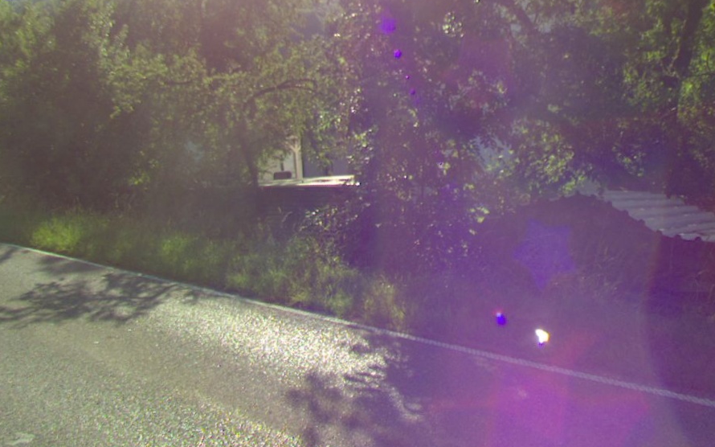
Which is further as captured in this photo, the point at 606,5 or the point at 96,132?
the point at 96,132

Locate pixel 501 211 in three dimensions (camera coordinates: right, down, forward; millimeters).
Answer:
(1766, -152, 9707)

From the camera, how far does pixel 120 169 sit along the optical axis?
51.2 feet

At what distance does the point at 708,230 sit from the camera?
798 cm

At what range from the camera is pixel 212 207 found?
13.1 m

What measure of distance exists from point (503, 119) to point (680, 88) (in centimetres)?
285

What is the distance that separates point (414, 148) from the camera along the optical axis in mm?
9611

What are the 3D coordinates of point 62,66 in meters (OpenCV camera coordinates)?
(-6.13, -3.22, 17.02)

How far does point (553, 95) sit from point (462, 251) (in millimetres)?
2046

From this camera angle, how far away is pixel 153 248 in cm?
992

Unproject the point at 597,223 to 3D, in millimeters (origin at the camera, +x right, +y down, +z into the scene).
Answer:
(2559, -5, 8403)

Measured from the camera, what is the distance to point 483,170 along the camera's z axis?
925 centimetres

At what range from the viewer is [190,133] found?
11342 millimetres

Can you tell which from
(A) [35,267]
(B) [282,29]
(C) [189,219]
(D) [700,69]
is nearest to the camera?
(A) [35,267]

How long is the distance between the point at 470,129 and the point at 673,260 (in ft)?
8.23

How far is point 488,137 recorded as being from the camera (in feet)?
28.2

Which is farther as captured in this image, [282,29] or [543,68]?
[282,29]

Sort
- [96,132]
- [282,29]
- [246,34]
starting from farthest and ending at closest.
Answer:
[246,34], [282,29], [96,132]

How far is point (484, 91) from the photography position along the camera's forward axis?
8153mm

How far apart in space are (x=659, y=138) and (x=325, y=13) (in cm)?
471

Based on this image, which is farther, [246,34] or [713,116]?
[246,34]

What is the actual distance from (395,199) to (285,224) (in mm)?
3504

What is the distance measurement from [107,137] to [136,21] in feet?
23.0
